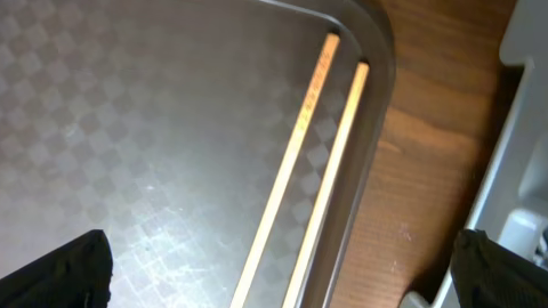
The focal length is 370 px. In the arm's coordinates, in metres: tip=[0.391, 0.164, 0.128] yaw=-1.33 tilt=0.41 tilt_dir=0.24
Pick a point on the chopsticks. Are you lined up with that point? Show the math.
Chopsticks: pixel (290, 159)
Spot straight below the gripper: (275, 177)
Offset right in the picture ≈ 0.010 m
Offset up in the picture ≈ 0.011 m
Picture right, in the arm's axes = (cos(yaw), sin(yaw)) = (cos(-1.33), sin(-1.33)) = (0.238, -0.971)
Picture up, in the arm's axes = (-sin(yaw), cos(yaw)) = (0.971, 0.238)
Move = offset right × picture right + offset up × picture up = 0.010 × (0.238, -0.971) + 0.011 × (0.971, 0.238) = (0.013, -0.007) m
New position = tip + move = (0.391, 0.164) + (0.013, -0.007) = (0.404, 0.157) m
Length of the move = √(0.013² + (-0.007)²) = 0.015 m
Lined up (within 0.02 m)? 0.015 < 0.02, so yes
